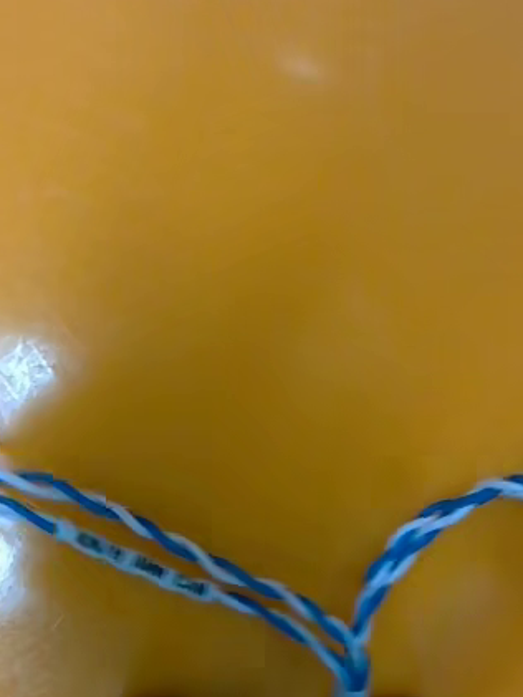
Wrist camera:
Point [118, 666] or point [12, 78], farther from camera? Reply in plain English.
Ranking point [118, 666] and point [12, 78] by depth, the farther comes out as point [118, 666].
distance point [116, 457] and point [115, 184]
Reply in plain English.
The distance from point [116, 457] to point [115, 184] is 33 millimeters.
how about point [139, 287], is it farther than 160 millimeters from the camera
no
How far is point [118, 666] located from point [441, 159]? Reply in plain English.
Going straight from point [118, 666] to point [441, 159] covers 80 millimeters.
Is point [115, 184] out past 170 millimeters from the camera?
no
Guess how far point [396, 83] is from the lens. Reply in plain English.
The z-distance from the camera to point [396, 83] is 70 millimeters.
